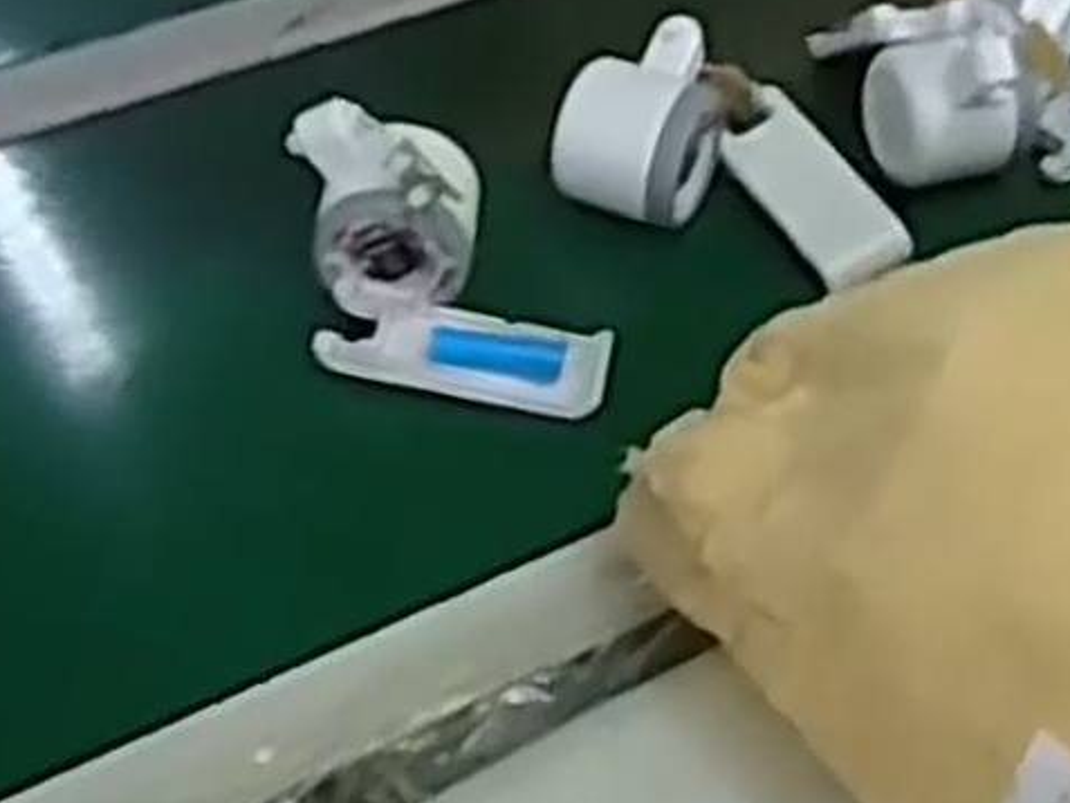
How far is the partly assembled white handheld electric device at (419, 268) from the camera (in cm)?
64.9
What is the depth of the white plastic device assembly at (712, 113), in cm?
70.8
